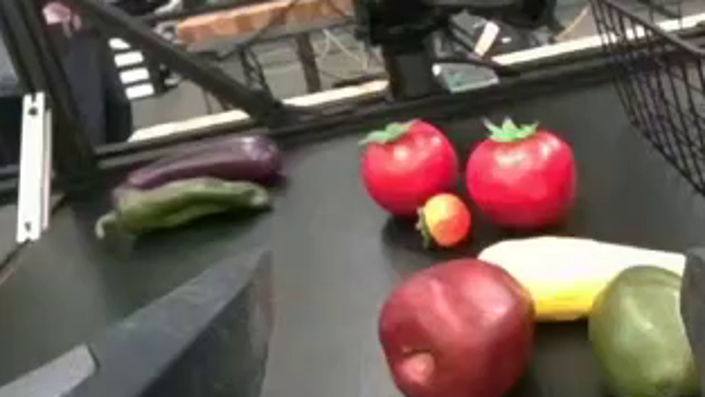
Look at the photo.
### Tell me how far into the scene the avocado seen at (638,328) sits, measured from the camera.
(A) 0.302 m
(B) 0.151 m
(C) 0.213 m
(A)

### Hey, how wide's the red tomato seen at (523,161)?
(A) 0.026 m
(B) 0.042 m
(C) 0.069 m
(C)

